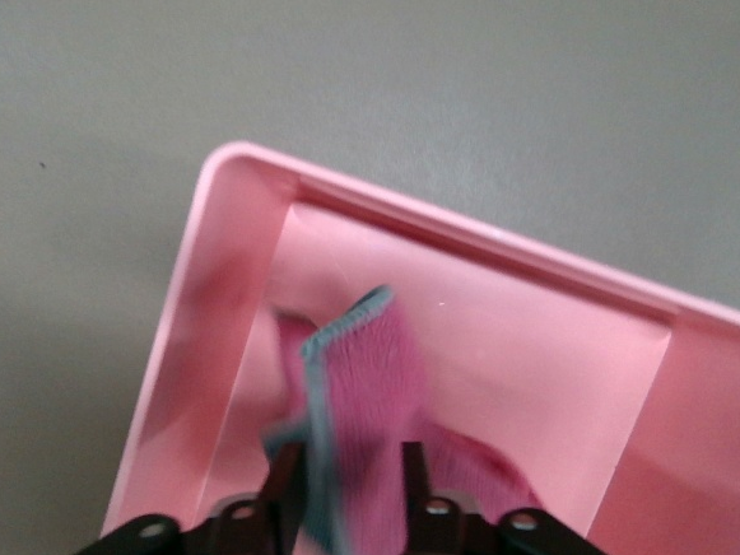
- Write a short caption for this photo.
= Gripper over a pink cloth in a pink bin
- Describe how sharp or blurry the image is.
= Soft and somewhat blurry
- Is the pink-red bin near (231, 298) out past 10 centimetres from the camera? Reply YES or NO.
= YES
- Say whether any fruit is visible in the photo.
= No, there is no fruit in view.
